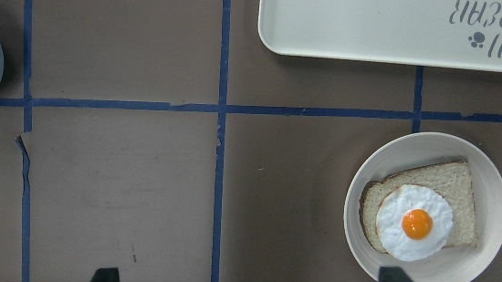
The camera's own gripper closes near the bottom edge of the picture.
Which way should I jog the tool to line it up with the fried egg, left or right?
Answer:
Right
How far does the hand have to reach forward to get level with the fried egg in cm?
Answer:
33.1 cm
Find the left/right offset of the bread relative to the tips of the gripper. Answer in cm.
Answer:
Right: 26.8 cm
